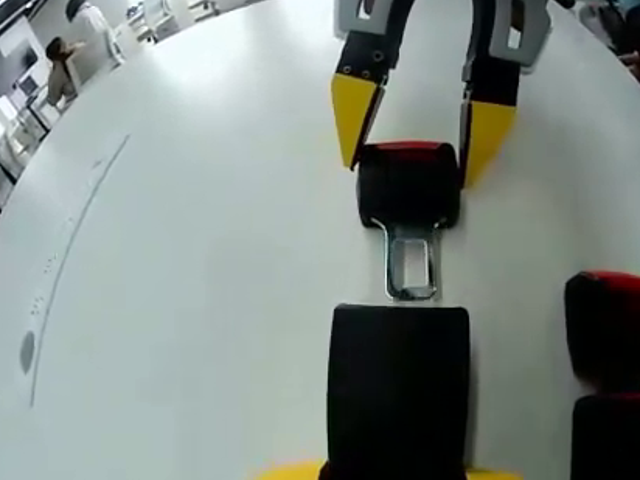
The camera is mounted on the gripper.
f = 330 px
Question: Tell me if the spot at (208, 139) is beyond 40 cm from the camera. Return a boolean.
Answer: False

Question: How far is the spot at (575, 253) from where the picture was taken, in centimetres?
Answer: 13.2 cm.

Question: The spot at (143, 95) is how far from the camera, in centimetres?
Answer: 37.1 cm.

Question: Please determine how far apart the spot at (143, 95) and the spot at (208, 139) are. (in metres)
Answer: 0.229 m.

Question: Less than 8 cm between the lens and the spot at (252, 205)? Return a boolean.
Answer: False

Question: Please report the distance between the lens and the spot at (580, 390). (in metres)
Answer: 0.099 m.

